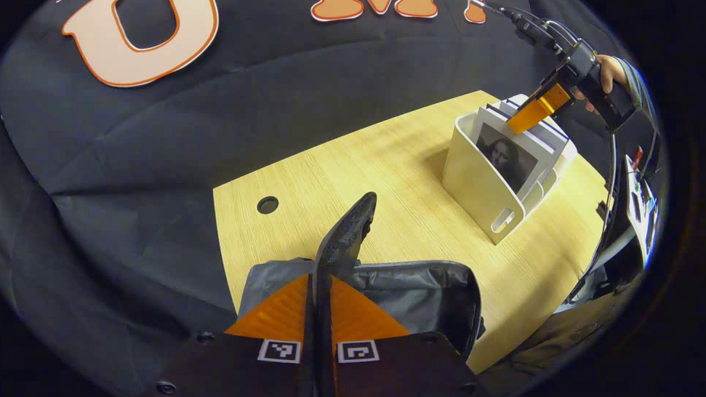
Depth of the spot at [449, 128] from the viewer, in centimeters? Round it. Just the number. 70
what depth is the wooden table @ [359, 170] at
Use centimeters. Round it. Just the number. 61
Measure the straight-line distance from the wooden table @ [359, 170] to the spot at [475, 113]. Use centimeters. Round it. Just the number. 34
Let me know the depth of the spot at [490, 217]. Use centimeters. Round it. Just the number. 44
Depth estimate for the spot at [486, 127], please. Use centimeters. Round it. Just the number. 38
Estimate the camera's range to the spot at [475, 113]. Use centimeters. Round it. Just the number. 44
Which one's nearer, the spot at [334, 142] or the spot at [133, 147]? spot at [133, 147]
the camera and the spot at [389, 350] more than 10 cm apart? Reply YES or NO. NO
